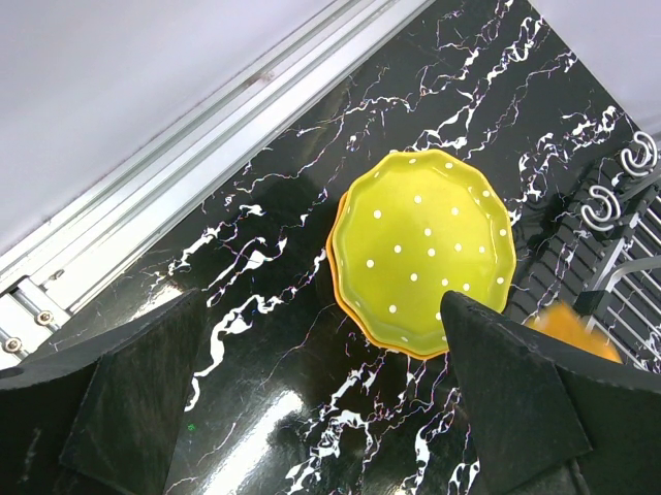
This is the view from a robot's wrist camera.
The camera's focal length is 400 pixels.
| lens-to-surface at (370,60) distance | 45.0 cm |
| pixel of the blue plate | not in frame |
| more distant of the surface at (93,473) / the surface at (337,94) | the surface at (337,94) |
